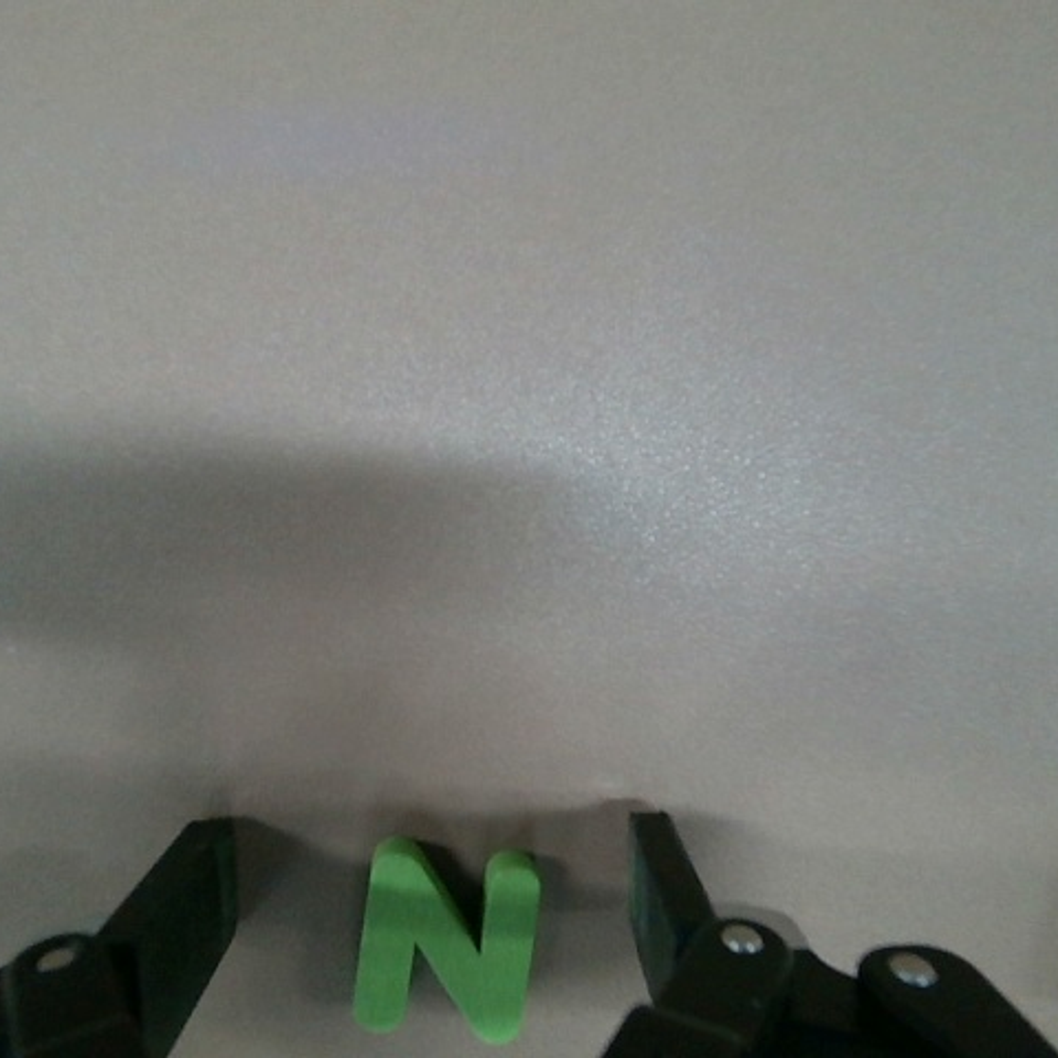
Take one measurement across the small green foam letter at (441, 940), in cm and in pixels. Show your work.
Real size ≈ 2.9 cm
Edge pixels: (364, 931), (532, 951)
Apparent size = √((532 - 364)² + (951 - 931)²) = 169 px
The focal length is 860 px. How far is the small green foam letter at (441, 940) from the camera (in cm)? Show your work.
Depth = focal length · real size / apparent size = 860 · 2.9 / 169 = 14.8 cm
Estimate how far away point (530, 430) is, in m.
0.149
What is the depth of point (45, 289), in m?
0.143
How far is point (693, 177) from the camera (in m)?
0.149
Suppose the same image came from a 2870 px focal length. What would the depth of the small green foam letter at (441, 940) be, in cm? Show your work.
Depth = focal length · real size / apparent size = 2870 · 2.9 / 169 = 49.2 cm
